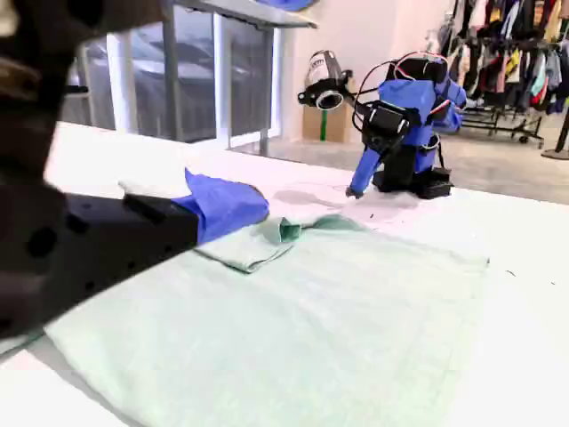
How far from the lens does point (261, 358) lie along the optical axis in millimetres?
116

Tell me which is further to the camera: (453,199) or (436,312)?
(453,199)

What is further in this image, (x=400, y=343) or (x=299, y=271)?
(x=299, y=271)

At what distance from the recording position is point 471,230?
8.57 inches

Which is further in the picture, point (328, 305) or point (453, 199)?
point (453, 199)

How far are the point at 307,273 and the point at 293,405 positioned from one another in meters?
0.07

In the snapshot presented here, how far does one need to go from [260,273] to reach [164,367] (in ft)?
0.20

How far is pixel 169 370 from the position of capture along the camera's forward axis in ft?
0.36

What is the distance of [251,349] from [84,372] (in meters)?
0.05

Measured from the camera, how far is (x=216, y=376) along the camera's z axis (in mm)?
109

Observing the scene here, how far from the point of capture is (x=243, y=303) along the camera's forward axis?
0.464ft

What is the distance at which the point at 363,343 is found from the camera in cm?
12.4

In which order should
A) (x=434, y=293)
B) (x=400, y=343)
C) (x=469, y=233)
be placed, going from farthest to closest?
(x=469, y=233) → (x=434, y=293) → (x=400, y=343)

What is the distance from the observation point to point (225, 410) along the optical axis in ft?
0.32

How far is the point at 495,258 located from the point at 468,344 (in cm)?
8.0

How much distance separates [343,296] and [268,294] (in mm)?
32

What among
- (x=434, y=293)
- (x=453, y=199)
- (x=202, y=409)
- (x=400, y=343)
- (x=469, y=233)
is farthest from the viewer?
(x=453, y=199)

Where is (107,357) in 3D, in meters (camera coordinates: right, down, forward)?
(-0.059, 0.045, 0.113)

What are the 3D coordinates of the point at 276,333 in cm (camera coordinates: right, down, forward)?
(-0.4, 4.2, 12.7)

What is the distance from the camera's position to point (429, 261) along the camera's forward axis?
0.18 metres

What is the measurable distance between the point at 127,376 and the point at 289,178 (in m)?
0.22

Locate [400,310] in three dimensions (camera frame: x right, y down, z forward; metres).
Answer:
(0.046, 0.038, 0.142)

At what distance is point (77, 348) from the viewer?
115 millimetres
